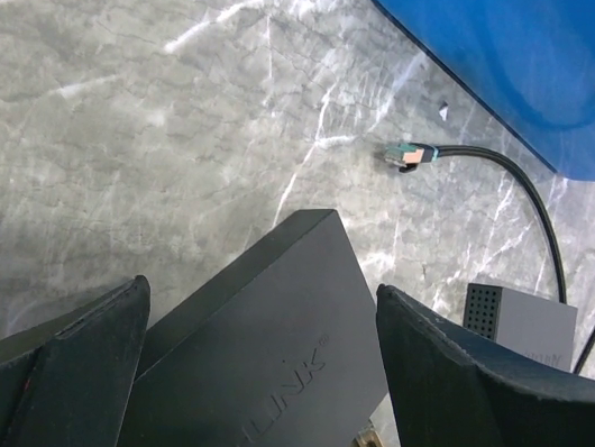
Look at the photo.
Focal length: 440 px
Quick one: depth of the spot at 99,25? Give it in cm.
approximately 15.0 centimetres
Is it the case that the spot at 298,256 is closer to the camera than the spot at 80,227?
nope
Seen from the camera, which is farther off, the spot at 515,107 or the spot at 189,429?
the spot at 515,107
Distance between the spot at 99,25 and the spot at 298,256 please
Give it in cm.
approximately 11.0 centimetres
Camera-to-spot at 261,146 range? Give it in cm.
approximately 19.7 centimetres
